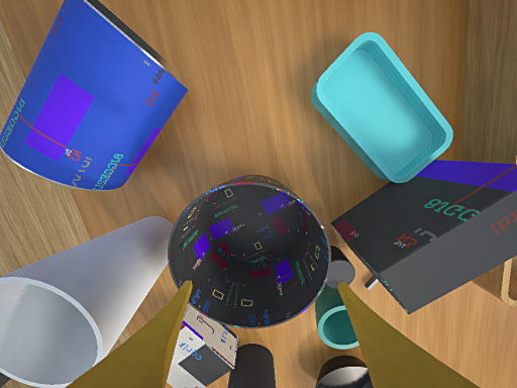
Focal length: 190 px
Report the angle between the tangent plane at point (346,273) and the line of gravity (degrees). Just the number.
90
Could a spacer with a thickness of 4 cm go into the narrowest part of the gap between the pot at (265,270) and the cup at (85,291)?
Nope.
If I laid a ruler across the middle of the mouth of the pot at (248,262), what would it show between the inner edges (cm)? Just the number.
10
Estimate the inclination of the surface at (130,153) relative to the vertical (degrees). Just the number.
11
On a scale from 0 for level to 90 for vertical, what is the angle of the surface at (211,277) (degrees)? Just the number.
86
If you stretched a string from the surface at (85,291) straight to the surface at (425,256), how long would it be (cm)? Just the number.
19
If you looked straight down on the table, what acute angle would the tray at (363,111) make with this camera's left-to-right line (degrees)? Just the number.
44
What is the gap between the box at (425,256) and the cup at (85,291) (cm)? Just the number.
15
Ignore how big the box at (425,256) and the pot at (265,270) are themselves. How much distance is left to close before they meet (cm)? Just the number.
3
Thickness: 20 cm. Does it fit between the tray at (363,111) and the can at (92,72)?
Nope.
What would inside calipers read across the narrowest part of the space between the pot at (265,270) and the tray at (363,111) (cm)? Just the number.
7
